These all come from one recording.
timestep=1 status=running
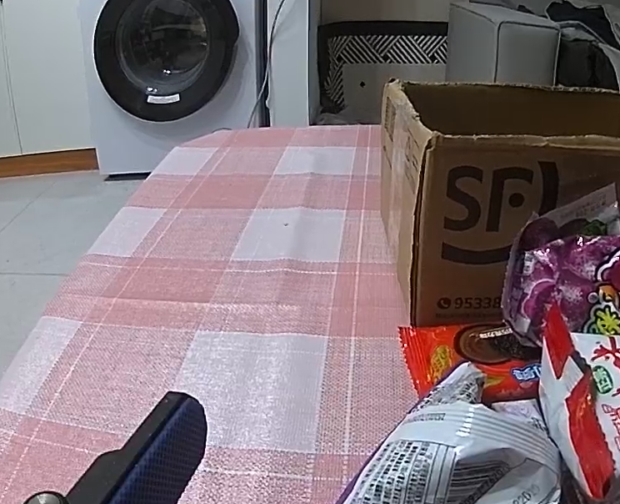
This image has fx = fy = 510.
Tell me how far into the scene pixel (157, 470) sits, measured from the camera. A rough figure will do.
0.10 meters, roughly.
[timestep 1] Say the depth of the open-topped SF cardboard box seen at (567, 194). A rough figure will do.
Maybe 0.28 meters.
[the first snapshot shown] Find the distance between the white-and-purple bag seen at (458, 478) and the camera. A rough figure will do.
I'd estimate 0.19 meters.
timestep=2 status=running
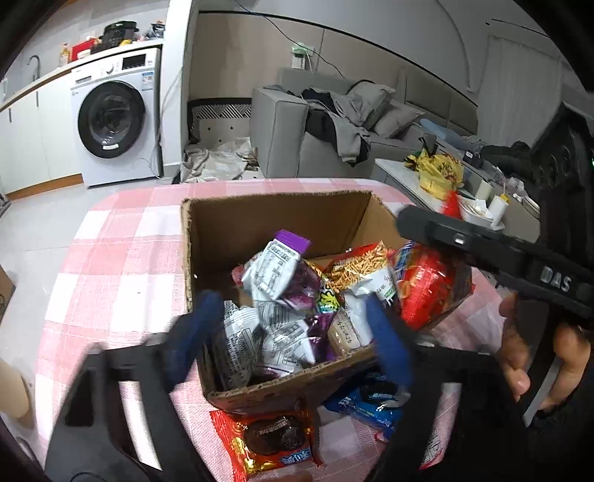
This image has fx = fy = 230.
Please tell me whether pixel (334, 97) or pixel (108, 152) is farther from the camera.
Pixel (334, 97) lies farther out.
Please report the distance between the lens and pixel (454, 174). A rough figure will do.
It's roughly 1.14 meters from the lens.
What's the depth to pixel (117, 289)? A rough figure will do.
Roughly 0.27 meters from the viewpoint.
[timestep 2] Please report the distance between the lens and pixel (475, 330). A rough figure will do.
It's about 0.30 meters away.
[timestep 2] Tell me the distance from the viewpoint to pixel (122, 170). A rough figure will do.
Depth: 1.51 meters.
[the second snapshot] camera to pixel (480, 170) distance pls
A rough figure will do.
About 1.40 meters.
